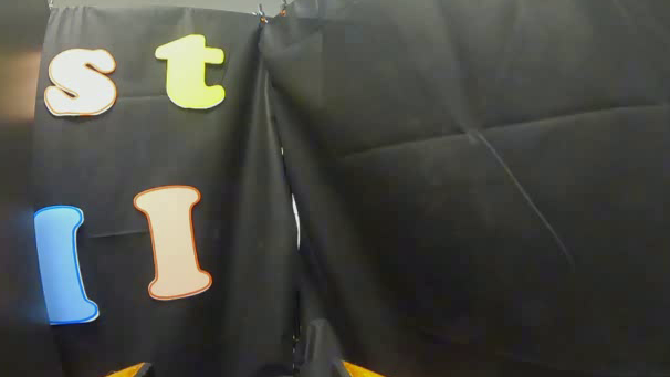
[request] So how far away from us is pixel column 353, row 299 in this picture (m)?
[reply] ~0.72 m
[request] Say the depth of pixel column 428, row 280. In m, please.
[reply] ~0.56 m
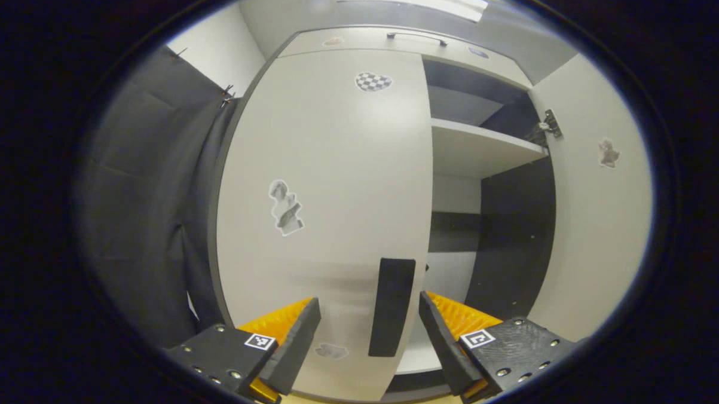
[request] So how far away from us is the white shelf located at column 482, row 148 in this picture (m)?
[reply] ~0.27 m
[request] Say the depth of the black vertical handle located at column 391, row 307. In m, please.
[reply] ~0.14 m
